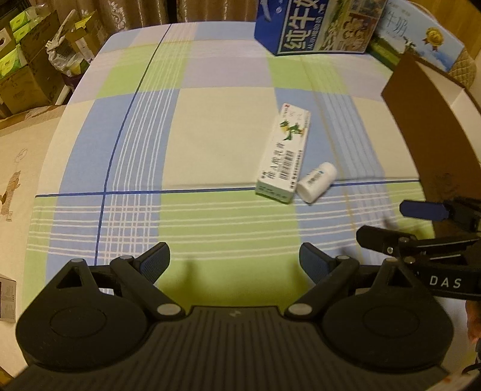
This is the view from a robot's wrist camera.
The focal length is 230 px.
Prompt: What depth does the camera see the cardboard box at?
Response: 25.3 centimeters

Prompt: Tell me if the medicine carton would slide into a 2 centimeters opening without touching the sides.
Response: no

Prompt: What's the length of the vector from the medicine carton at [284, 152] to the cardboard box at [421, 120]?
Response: 25.4 centimeters

